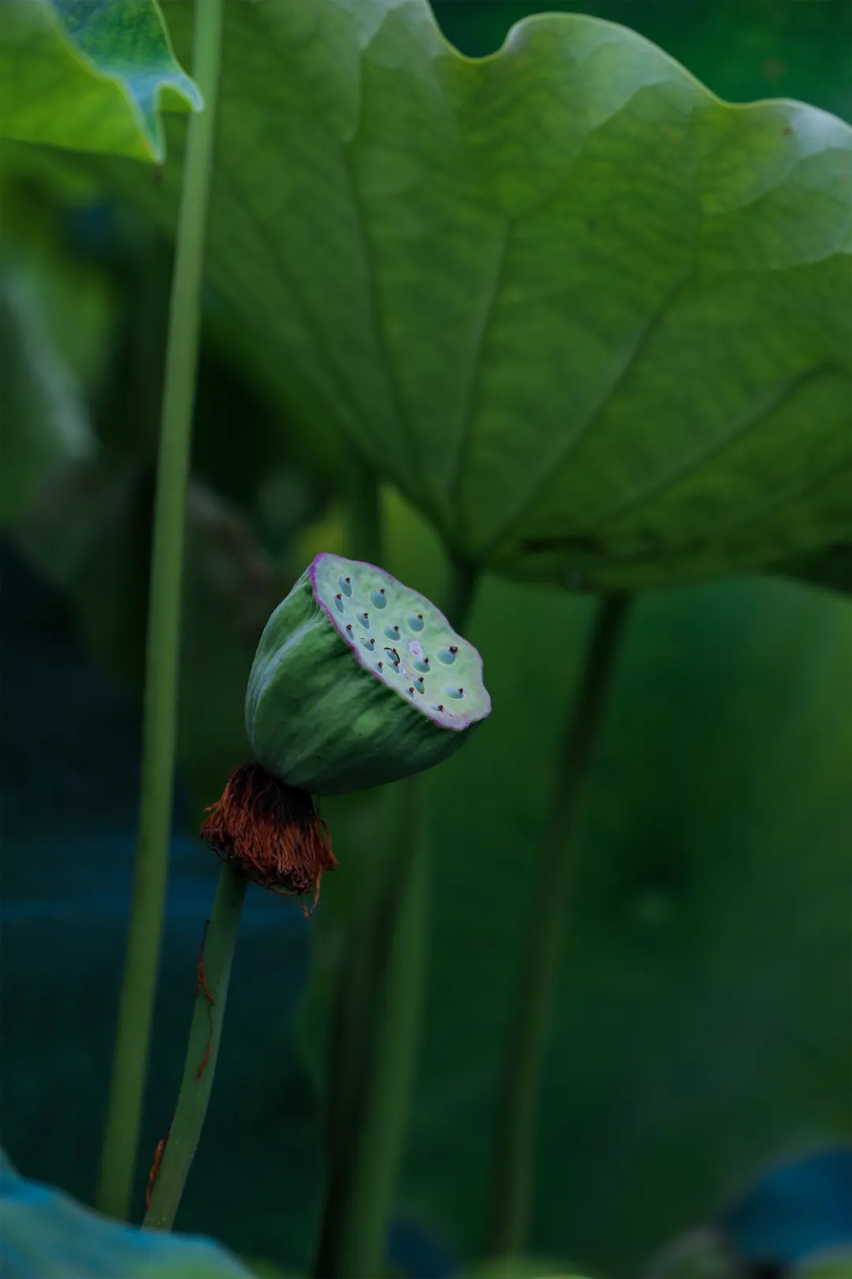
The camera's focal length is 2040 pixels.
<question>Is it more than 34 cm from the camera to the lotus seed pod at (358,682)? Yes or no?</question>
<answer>yes</answer>
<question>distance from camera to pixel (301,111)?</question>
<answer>99.2 cm</answer>
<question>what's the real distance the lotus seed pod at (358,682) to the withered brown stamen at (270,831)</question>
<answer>7.0 cm</answer>
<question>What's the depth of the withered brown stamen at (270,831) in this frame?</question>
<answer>75.8 cm</answer>
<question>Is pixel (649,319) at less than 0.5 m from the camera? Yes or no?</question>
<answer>no</answer>
